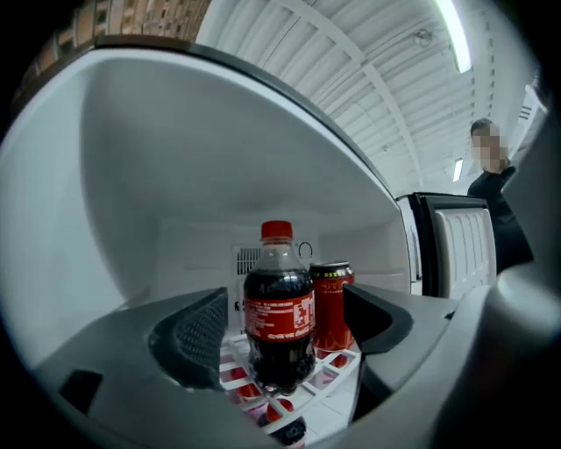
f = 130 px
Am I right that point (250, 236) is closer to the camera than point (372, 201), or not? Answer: no
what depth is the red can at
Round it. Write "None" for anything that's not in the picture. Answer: 5 inches
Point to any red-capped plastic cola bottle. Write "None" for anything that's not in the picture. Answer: (280, 264)
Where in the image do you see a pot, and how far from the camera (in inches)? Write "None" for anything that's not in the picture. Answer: None
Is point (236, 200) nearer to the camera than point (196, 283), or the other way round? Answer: point (236, 200)
